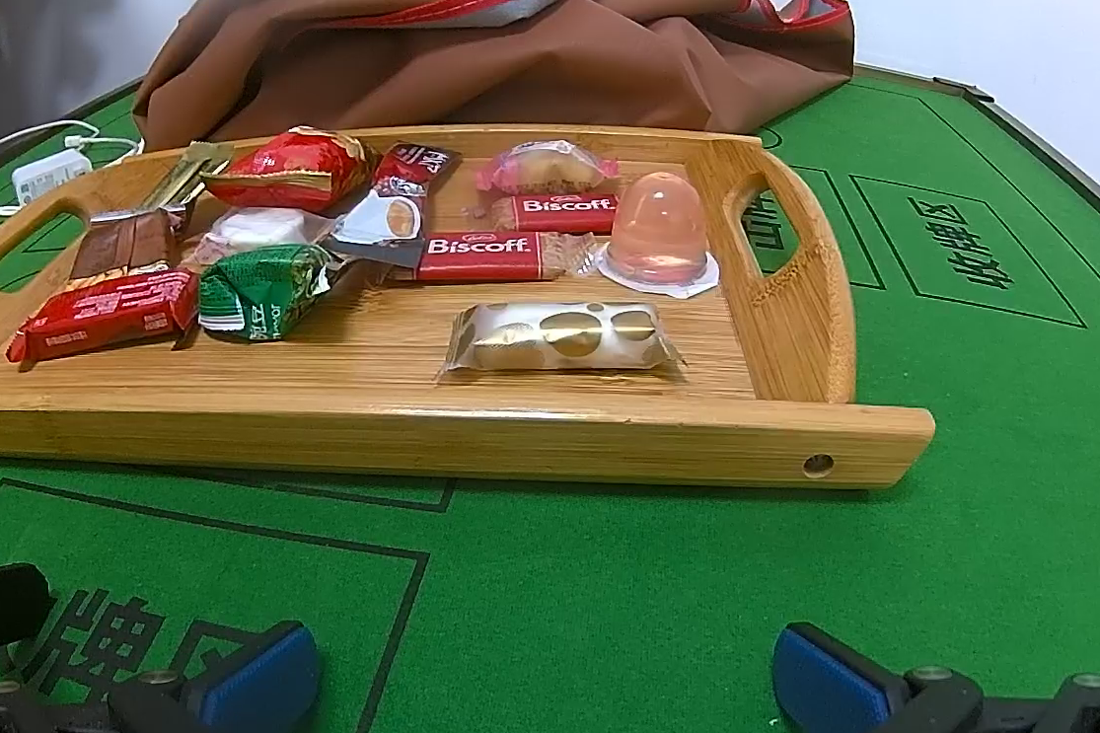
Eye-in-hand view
Which of these is closer to the viewer: the gold packet at <526, 333> or the brown cloth bag at <367, 27>?
Options: the brown cloth bag | the gold packet
the gold packet
Check the length of the gold packet at <526, 333>.
Options: 0.064 m | 0.034 m
0.064 m
Based on this photo, what's the distance between the brown cloth bag at <367, 27> and the gold packet at <526, 333>?
Options: 0.253 m | 0.142 m
0.253 m
